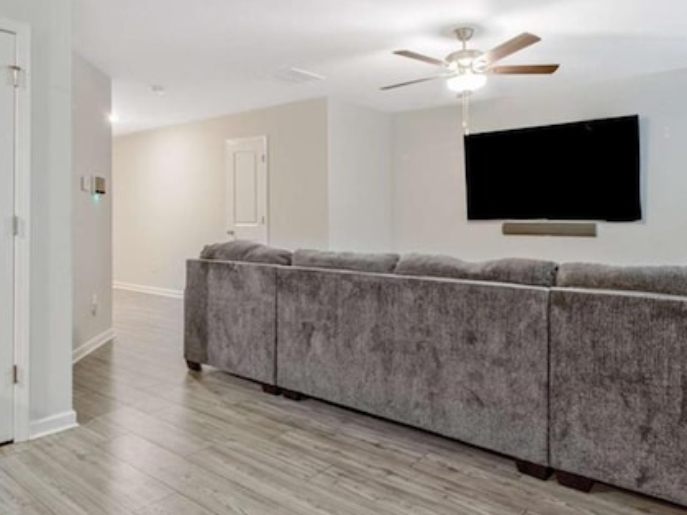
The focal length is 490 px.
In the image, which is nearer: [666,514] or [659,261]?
[666,514]

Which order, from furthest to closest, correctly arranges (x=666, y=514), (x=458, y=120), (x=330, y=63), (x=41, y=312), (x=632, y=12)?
(x=458, y=120)
(x=330, y=63)
(x=632, y=12)
(x=41, y=312)
(x=666, y=514)

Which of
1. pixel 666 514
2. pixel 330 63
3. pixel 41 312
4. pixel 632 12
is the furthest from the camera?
pixel 330 63

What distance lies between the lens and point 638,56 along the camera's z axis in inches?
158

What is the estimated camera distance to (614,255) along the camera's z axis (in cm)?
487

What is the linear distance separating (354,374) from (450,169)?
13.0 ft

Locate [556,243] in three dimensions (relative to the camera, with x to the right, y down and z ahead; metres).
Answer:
(2.30, -0.15, 5.22)

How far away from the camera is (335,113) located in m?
5.60

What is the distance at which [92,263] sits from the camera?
14.3ft

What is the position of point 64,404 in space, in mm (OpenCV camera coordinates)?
(-1498, 786, 2728)

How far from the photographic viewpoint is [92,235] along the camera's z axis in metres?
4.33

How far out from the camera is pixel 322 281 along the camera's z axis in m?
2.82

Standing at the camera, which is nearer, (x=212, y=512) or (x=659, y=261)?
(x=212, y=512)

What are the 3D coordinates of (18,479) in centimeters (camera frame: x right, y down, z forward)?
(-140, 95, 220)

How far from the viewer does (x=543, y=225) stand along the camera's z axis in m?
5.31

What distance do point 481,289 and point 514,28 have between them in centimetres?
221

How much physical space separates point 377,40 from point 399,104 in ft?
7.52

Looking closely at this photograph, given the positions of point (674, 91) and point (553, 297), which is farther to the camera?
point (674, 91)

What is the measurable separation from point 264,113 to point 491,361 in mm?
4711

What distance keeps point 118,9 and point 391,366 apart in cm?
280

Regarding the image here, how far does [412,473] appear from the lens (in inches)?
86.9

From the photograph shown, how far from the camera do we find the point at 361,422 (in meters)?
2.77

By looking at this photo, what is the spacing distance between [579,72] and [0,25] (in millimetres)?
4474
